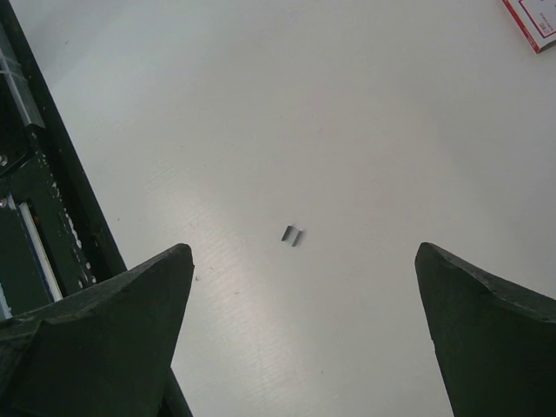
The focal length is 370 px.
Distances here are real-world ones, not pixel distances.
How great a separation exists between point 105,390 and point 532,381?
92 mm

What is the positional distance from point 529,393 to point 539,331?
0.046 feet

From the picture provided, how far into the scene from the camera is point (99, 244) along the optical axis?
1.441 feet

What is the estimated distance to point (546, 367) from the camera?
65 mm

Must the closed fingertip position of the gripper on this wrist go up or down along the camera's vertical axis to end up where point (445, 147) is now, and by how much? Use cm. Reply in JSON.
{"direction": "up", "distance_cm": 7.2}

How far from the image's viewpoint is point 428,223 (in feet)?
1.049

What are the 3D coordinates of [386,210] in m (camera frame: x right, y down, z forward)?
(0.099, 0.002, 0.333)

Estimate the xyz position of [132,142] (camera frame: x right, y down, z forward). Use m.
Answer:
(-0.165, -0.076, 0.439)

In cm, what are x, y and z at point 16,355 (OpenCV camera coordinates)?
(-4.1, 2.3, 6.2)

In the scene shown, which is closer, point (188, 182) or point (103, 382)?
point (103, 382)

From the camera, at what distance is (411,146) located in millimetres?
333

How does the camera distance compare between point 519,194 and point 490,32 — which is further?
point 490,32

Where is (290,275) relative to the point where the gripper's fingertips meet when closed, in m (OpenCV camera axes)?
(0.002, 0.047, 0.207)

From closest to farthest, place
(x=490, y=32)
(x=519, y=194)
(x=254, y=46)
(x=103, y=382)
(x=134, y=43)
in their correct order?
(x=103, y=382)
(x=519, y=194)
(x=490, y=32)
(x=254, y=46)
(x=134, y=43)

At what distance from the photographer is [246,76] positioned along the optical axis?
1.314 ft

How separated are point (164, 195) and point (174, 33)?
190 millimetres

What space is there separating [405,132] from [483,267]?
0.137m

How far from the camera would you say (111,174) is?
44.2 centimetres

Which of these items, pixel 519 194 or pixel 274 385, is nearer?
pixel 519 194

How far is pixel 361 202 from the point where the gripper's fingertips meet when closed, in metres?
0.206

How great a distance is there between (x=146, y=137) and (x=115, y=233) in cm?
11.2

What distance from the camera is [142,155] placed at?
0.432 metres

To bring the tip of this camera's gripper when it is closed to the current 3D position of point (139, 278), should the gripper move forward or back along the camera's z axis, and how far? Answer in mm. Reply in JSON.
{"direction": "back", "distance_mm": 42}

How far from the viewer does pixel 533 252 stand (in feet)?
0.949

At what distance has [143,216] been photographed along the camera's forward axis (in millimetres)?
421

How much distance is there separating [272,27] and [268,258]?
24.3 centimetres

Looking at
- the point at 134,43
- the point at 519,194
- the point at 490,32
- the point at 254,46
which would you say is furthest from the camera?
the point at 134,43
